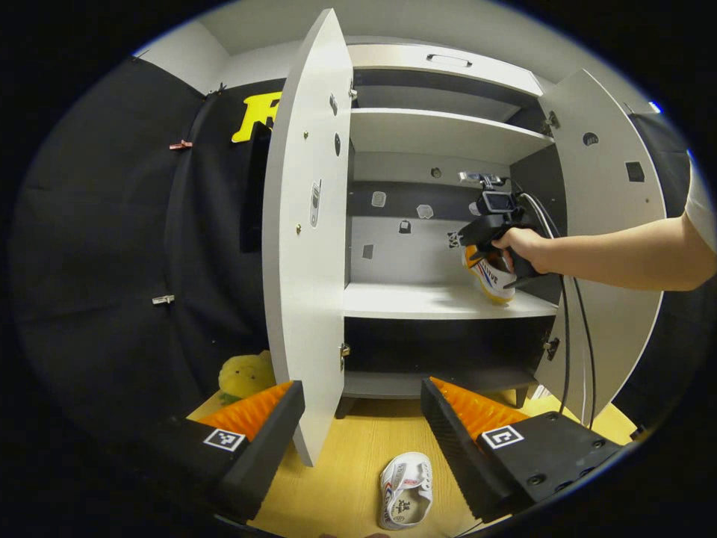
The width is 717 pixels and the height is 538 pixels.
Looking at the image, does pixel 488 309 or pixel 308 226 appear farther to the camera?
pixel 488 309

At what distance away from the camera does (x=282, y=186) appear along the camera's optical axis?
15.7 centimetres

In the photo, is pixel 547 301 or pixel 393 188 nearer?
pixel 547 301

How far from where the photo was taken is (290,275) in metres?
0.186

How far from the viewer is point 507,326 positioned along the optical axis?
1.977 ft

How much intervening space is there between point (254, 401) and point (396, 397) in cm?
40.0

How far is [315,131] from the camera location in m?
0.206

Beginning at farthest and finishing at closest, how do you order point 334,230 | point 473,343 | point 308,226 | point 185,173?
point 185,173 → point 473,343 → point 334,230 → point 308,226

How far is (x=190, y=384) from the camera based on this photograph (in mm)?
758

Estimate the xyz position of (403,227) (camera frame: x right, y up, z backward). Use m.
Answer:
(0.133, 0.139, -0.686)

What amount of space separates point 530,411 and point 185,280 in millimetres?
1280

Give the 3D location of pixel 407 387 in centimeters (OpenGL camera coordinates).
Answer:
(10.3, -28.4, -44.2)

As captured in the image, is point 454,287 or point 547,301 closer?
point 547,301

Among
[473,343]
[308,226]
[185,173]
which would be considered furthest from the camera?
[185,173]

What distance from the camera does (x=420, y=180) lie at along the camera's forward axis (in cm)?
66.3

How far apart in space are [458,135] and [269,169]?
0.535 m

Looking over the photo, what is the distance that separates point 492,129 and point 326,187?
447 millimetres

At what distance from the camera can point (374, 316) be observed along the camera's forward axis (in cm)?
42.6

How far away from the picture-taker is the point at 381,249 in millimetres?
700

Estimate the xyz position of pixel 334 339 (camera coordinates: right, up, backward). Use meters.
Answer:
(-0.037, -0.127, -0.361)

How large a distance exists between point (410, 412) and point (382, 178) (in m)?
0.749

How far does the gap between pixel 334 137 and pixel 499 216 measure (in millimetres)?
273

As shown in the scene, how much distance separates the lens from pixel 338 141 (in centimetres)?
30.2
